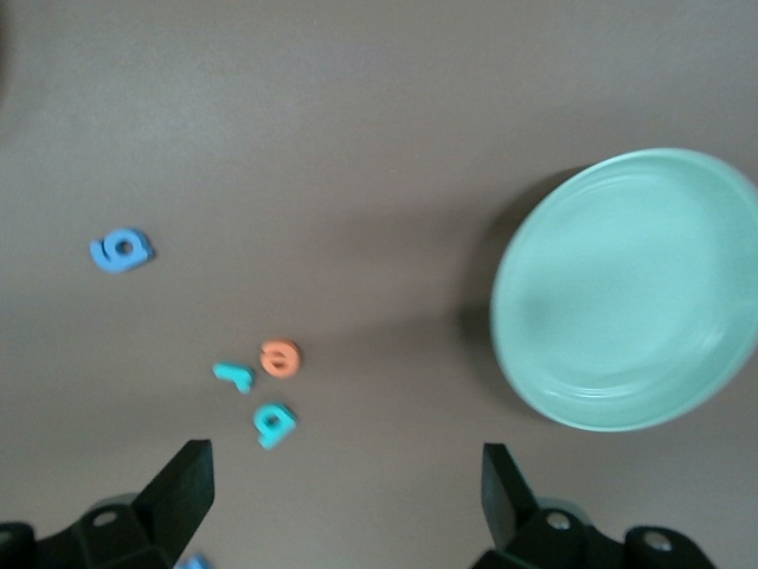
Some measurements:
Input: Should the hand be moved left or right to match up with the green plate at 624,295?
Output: right
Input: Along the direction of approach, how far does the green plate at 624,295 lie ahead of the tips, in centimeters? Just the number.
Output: 16.8
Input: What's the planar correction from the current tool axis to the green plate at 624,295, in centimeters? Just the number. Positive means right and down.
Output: 18.7, -3.4
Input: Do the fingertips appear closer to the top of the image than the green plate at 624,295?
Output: no
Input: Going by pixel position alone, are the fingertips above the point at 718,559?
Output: yes
